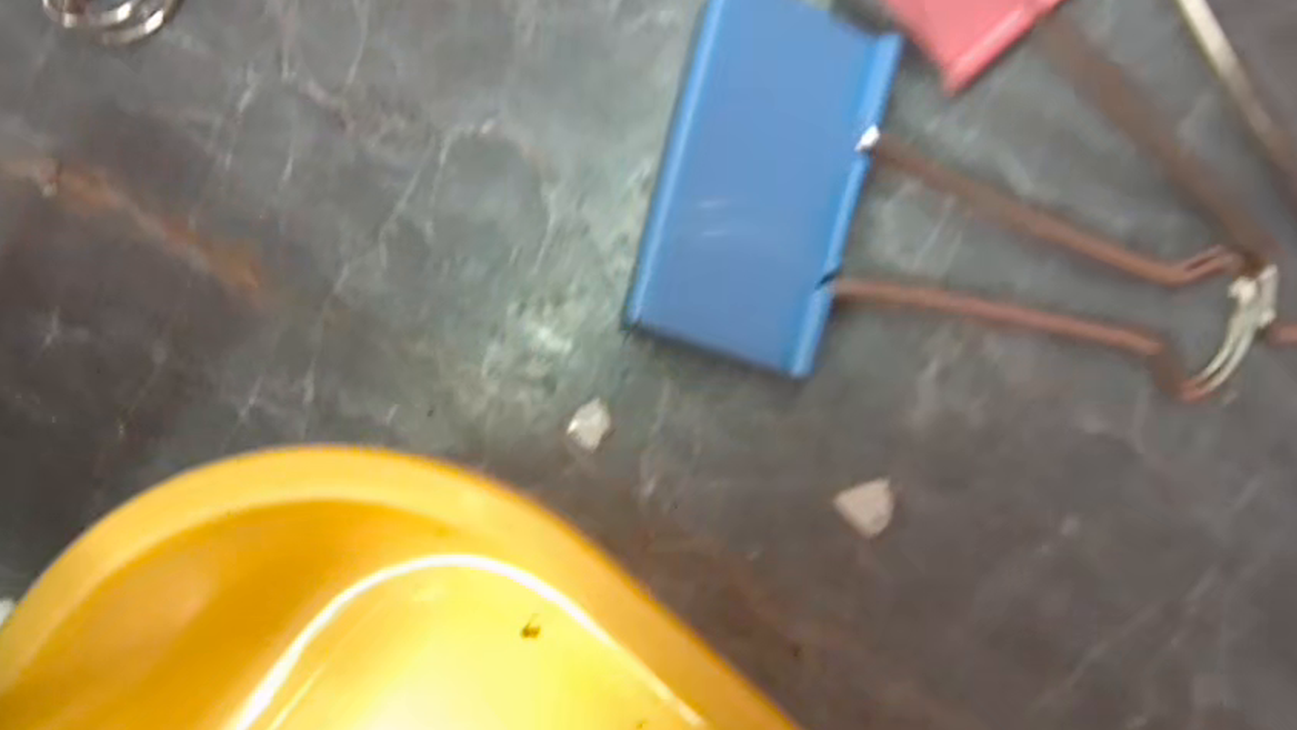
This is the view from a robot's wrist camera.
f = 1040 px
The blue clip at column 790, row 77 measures 3.1 cm across.
